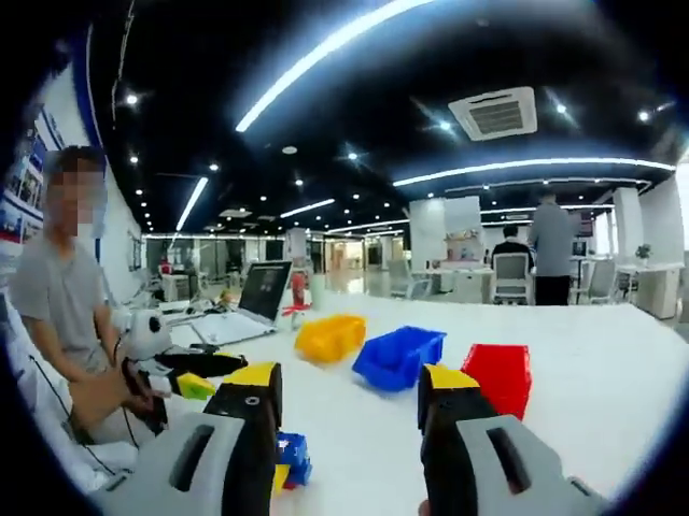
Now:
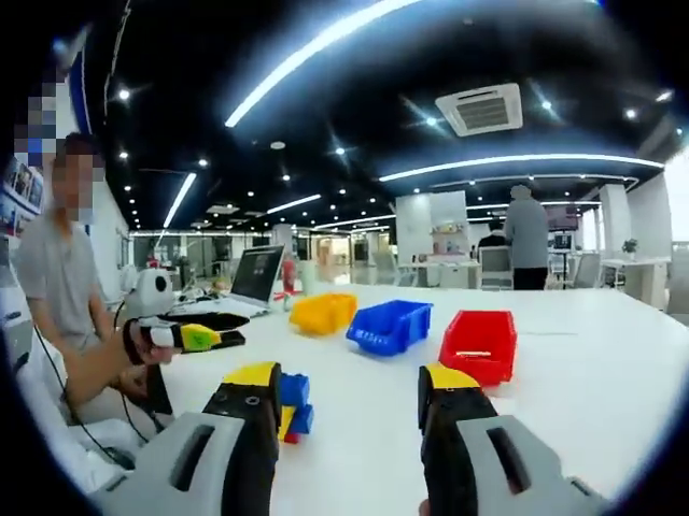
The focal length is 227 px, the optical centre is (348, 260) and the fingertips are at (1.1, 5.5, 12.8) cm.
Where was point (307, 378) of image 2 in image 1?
[304, 437]
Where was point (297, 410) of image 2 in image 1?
[293, 467]
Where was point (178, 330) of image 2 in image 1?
[174, 380]
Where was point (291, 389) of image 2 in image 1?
[287, 449]
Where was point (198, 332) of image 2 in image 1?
[195, 384]
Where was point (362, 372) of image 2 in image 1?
[367, 409]
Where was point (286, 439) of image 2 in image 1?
[284, 486]
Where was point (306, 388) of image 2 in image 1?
[302, 446]
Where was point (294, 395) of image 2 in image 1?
[290, 454]
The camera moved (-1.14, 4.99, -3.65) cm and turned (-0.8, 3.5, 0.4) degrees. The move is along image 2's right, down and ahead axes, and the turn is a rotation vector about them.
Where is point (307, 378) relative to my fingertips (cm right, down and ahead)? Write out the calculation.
Match in image 1: (304, 437)
Lens distortion: too large to triangulate
Estimated depth ≈ 20.1 cm
Right of the camera ≈ -4.1 cm
Down from the camera ≈ 11.8 cm
From the fingertips = (right, down, depth) - fingertips = (-4.1, 11.8, 20.1) - (1.1, 5.5, 12.8) = (-5.2, 6.3, 7.3) cm
Is that point where the fingertips would close? no
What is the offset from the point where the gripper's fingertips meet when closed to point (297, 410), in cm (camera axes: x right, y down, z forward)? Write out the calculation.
Match in image 1: (293, 467)
Lens distortion: too large to triangulate
Estimated depth ≈ 18.5 cm
Right of the camera ≈ -5.1 cm
Down from the camera ≈ 14.9 cm
From the fingertips = (right, down, depth) - fingertips = (-5.1, 14.9, 18.5) - (1.1, 5.5, 12.8) = (-6.2, 9.4, 5.7) cm
Is that point where the fingertips would close? no
